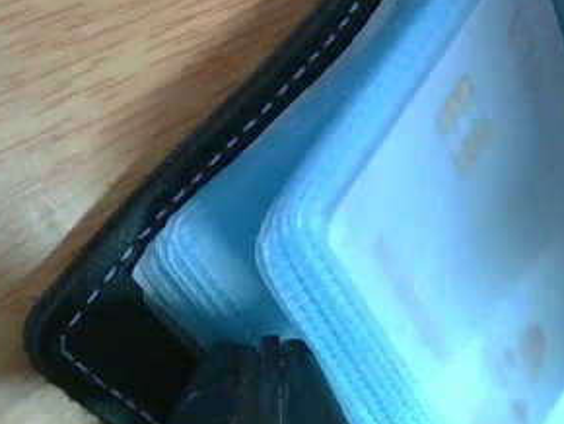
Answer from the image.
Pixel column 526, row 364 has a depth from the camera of 12.2 cm.
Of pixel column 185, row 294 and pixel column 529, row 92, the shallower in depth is pixel column 185, row 294.
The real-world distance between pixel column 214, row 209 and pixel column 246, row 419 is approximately 2.3 cm.
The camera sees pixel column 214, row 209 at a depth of 8.6 cm.
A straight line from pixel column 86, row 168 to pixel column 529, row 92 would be 6.3 cm long.
